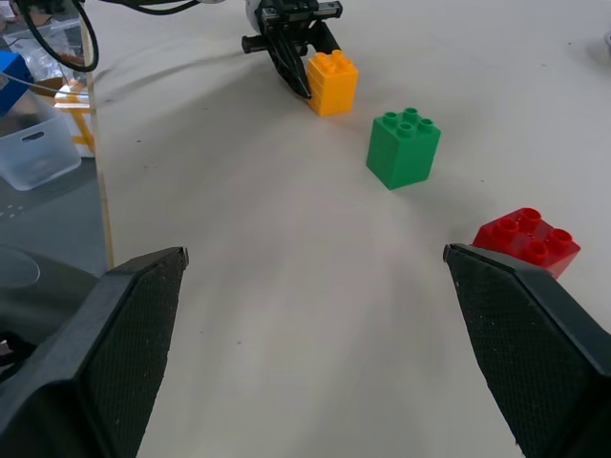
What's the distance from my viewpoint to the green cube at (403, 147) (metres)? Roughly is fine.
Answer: 0.23
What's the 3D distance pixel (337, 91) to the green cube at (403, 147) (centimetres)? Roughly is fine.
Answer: 10
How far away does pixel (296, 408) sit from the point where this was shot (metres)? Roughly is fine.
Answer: 0.14
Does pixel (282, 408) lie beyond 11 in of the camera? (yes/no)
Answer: No.
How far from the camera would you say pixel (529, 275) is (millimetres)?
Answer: 73
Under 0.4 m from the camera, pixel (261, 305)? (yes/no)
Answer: Yes.
